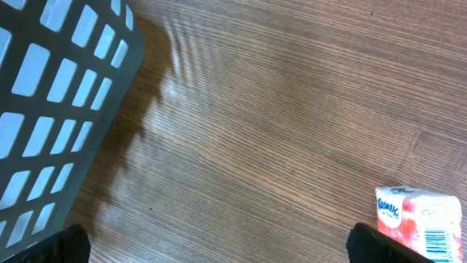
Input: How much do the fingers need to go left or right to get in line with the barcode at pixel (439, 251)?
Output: Right by 13.5 cm.
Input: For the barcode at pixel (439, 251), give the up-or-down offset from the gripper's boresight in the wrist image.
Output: Down by 5.6 cm.
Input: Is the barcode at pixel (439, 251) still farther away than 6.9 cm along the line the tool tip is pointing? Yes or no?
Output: No.
